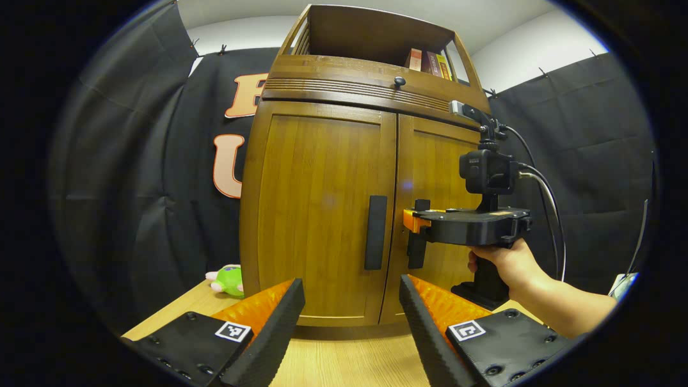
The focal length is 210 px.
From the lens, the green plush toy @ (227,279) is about 50.4 cm away.
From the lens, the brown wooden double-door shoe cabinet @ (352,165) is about 35.7 cm away.
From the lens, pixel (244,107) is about 78.4 cm away.
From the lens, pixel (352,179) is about 35.6 cm away.
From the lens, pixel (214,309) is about 42.5 cm away.
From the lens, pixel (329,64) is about 36.5 cm away.
